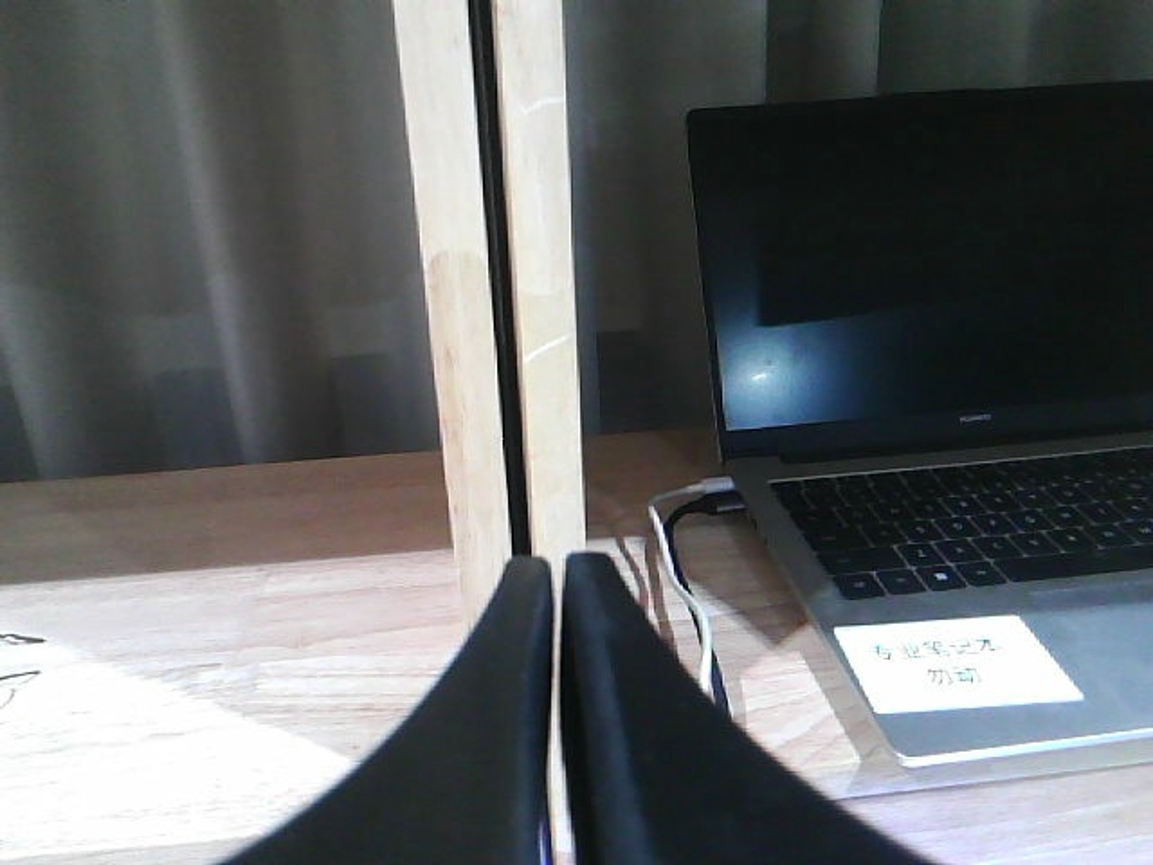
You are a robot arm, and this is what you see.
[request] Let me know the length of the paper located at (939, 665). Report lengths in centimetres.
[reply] 7.5 centimetres
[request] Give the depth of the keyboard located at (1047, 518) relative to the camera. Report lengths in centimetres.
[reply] 43.4 centimetres
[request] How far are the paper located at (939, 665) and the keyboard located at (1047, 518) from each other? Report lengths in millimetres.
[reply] 136 millimetres
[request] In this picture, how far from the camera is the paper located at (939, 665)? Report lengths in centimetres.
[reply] 34.4 centimetres
